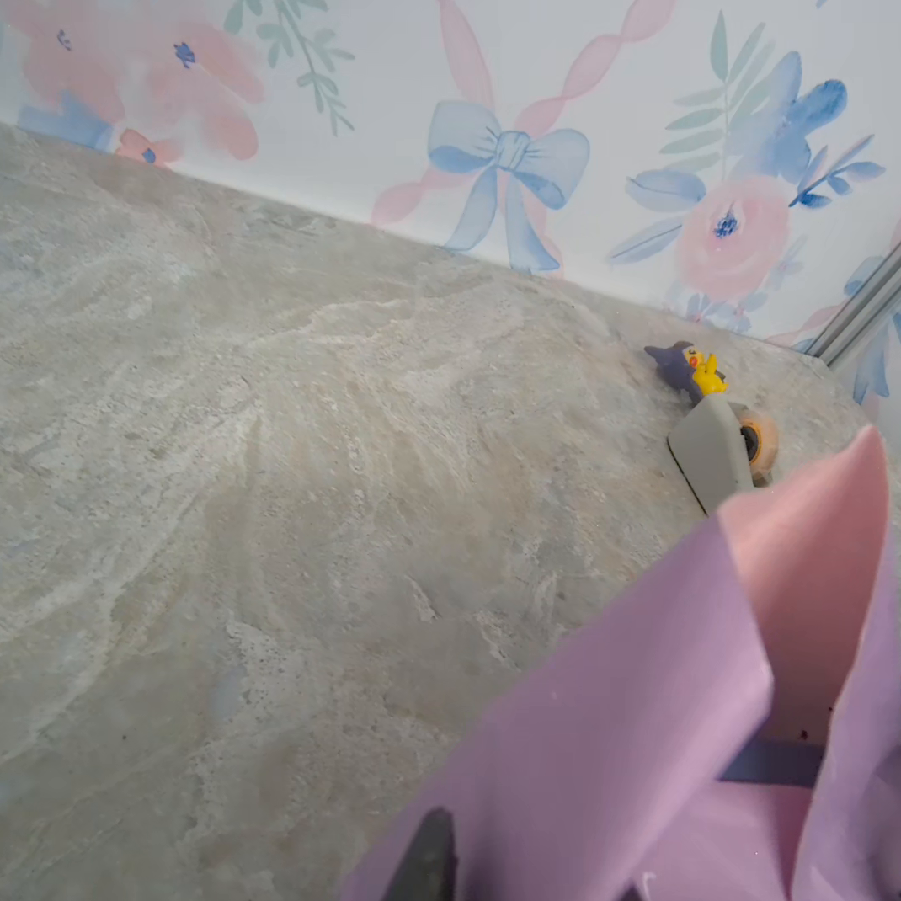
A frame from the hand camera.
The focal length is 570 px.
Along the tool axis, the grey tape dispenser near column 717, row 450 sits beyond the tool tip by 0.33 meters.
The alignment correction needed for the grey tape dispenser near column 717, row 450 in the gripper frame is 0.15 meters right and 0.06 meters down.
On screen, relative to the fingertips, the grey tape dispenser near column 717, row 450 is higher.
